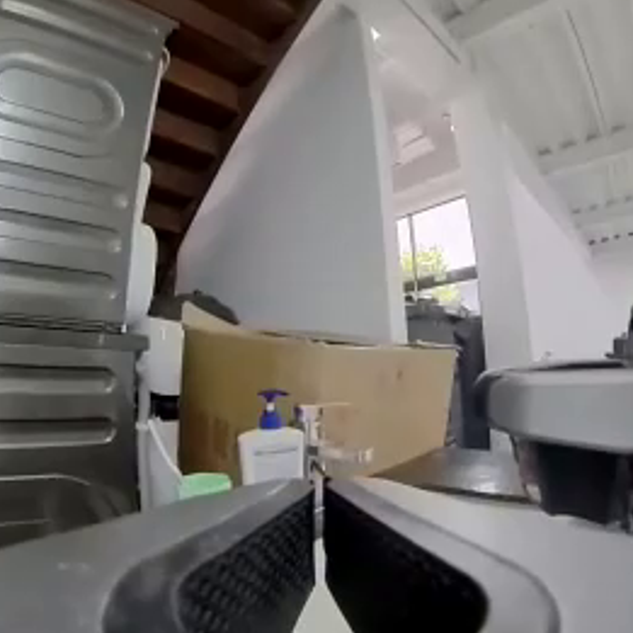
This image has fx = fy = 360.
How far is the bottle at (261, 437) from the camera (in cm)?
49.6
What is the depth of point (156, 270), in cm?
249.6
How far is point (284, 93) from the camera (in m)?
1.881
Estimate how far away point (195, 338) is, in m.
0.920
